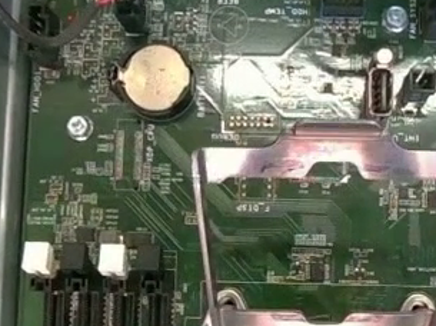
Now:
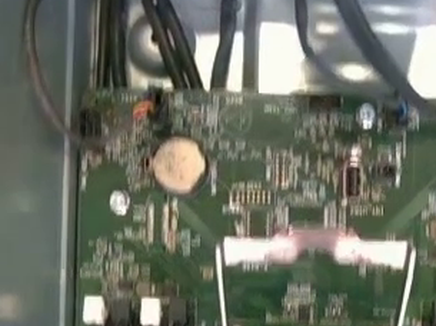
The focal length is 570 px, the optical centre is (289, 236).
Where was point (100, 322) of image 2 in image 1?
[46, 273]
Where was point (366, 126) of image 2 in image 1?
[395, 32]
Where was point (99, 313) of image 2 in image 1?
[44, 261]
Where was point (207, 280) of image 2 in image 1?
[191, 227]
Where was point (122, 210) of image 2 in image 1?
[82, 136]
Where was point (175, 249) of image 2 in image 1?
[150, 188]
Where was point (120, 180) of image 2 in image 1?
[82, 101]
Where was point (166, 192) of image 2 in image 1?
[140, 115]
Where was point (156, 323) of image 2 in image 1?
[120, 274]
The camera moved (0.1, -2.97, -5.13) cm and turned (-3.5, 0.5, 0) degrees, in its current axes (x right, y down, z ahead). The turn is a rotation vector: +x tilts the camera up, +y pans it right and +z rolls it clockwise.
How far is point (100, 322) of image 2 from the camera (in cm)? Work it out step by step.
Same point in image 1: (46, 273)
Lens distortion: small
Without the rotation = (46, 273) rotated by (3.5, -0.5, 0) degrees = (41, 238)
Parallax in y = 238 - 322 = -84 px
Pixels from centre = 238 - 236 = 2 px
Depth = (focal length * move down - pixels from centre * move ahead) / parallax = (570 * (-2.97) - 2 * (-5.13)) / (-84) = (-1692.9 - (-10.26)) / (-84) = -1682.64 / (-84) = 20.0 cm
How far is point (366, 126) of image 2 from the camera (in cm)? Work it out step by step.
Same point in image 1: (395, 32)
Lens distortion: small
Without the rotation = (395, 32) rotated by (3.5, -0.5, 0) degrees = (392, -8)
Parallax in y = -8 - 126 = -134 px
Pixels from centre = -8 - 236 = -244 px
Depth = (focal length * move down - pixels from centre * move ahead) / parallax = (570 * (-2.97) - (-244) * (-5.13)) / (-134) = (-1692.9 - 1251.72) / (-134) = -2944.62 / (-134) = 22.0 cm
